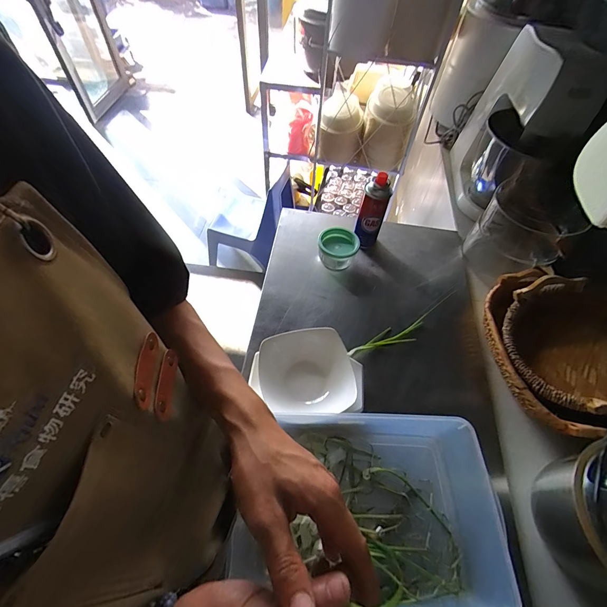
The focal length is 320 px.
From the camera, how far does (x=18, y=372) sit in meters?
0.160

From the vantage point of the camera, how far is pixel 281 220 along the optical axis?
89.1cm

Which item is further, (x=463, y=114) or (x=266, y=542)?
(x=463, y=114)

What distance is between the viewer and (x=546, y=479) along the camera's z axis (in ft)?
1.805

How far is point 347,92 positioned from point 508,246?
116.6 centimetres

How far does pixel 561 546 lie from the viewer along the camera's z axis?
49.4 centimetres

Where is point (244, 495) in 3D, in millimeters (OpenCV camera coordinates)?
(-42, 136, 226)

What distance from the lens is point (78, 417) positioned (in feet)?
0.643

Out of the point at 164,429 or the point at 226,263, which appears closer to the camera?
the point at 164,429

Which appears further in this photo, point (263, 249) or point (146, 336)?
point (263, 249)

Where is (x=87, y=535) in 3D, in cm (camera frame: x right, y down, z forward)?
(-13.6, 14.6, 20.1)

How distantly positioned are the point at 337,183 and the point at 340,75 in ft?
1.633

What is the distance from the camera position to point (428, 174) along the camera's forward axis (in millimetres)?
1450

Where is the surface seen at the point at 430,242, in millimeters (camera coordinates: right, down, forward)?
(369, -179, 928)

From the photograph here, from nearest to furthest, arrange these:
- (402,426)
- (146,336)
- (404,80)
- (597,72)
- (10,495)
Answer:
1. (10,495)
2. (146,336)
3. (402,426)
4. (597,72)
5. (404,80)

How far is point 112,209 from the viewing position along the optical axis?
0.805ft

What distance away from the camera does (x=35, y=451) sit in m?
0.173

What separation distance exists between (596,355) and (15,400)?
890 mm

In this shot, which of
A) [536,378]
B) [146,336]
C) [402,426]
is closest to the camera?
[146,336]

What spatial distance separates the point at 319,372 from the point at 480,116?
3.322ft

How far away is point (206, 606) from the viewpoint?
211 millimetres

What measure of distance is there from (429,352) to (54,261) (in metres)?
0.697

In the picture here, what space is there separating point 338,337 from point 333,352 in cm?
3.0
